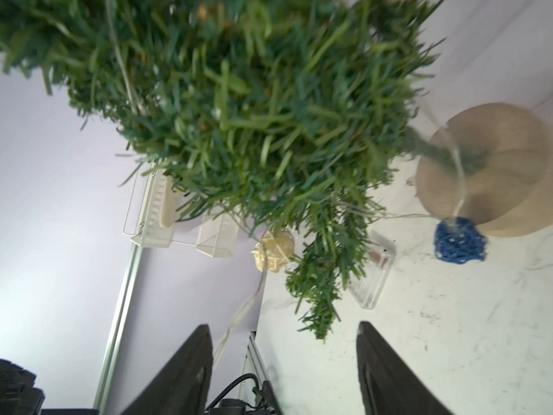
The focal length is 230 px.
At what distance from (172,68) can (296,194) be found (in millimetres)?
66

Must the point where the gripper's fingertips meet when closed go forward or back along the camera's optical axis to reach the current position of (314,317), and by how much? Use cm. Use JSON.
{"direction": "forward", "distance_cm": 8.3}

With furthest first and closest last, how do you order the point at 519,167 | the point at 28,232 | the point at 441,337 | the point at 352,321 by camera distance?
the point at 28,232
the point at 352,321
the point at 441,337
the point at 519,167

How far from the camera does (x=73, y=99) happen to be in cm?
10.2

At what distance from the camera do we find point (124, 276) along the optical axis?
26.78 inches

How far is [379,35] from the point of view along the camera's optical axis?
0.093 m

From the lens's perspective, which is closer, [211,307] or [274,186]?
[274,186]

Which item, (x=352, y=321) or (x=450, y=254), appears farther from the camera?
(x=352, y=321)

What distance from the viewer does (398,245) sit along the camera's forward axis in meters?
0.294

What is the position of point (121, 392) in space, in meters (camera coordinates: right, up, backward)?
(-0.439, -0.489, -0.682)

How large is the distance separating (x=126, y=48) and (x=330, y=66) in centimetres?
7.3

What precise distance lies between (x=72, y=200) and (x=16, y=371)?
522 mm

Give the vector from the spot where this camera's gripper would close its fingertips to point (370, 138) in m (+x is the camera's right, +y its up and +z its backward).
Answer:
(0.041, 0.078, -0.009)

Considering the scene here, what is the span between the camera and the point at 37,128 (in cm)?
62.7

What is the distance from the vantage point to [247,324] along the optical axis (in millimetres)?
788

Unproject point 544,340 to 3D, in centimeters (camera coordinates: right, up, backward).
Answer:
(18.9, -8.7, -16.1)

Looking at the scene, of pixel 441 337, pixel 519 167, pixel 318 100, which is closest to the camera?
pixel 318 100

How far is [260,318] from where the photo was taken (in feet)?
2.413

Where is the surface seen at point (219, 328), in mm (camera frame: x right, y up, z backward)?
(-181, -362, -762)

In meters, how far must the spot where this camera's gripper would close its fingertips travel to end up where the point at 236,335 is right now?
0.776

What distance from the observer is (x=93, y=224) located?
666mm

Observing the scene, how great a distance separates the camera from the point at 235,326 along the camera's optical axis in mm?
765

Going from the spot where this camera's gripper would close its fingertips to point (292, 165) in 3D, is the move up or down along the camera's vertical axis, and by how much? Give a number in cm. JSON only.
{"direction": "up", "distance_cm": 6.5}

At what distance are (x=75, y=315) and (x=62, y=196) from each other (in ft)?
1.001

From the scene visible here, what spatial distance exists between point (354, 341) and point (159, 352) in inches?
24.99

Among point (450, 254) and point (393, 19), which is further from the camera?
point (450, 254)

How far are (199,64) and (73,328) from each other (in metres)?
0.855
